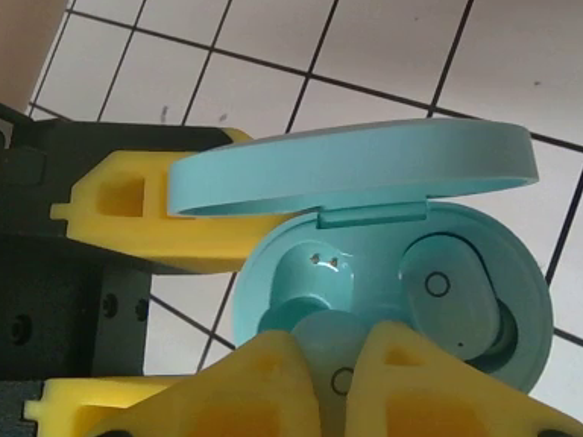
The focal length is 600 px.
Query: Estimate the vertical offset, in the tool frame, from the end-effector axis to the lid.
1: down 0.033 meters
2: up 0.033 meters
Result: 2
